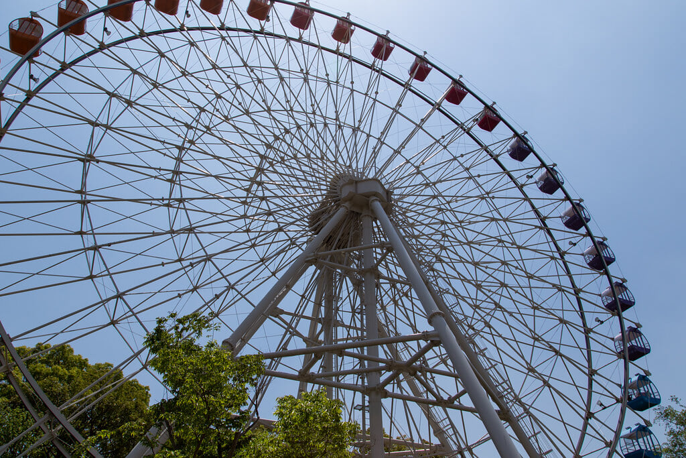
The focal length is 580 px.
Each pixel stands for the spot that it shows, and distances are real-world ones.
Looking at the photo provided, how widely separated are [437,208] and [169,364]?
13794mm

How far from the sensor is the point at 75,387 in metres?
25.9

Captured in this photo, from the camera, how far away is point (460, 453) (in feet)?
64.5

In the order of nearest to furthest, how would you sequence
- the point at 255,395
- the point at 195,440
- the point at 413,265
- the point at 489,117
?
the point at 195,440
the point at 255,395
the point at 413,265
the point at 489,117

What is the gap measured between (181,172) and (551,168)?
1526 cm

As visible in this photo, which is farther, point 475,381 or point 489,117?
point 489,117

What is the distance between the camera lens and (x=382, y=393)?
50.7ft

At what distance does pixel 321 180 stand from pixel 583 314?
12.6m

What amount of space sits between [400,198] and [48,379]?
17.4m

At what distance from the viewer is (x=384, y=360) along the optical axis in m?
14.6

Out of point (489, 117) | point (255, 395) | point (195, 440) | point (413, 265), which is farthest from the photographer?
point (489, 117)

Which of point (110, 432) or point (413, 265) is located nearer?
point (110, 432)

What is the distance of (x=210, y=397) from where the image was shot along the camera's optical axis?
997 cm

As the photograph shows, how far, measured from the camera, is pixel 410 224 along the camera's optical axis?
855 inches

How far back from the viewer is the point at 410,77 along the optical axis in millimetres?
23891

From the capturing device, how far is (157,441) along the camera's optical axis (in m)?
12.0

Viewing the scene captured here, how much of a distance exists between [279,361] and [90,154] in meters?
8.49

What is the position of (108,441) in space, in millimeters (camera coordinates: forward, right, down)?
(25109, -10148, 9204)

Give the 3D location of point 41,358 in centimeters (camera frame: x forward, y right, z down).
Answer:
(2744, -1429, 612)

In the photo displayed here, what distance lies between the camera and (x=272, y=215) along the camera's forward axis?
20.4m

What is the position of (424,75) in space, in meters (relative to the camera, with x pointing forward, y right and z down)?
(24.70, 3.47, -6.54)

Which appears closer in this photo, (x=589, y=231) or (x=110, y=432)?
(x=110, y=432)

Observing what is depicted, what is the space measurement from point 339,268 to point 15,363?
370 inches
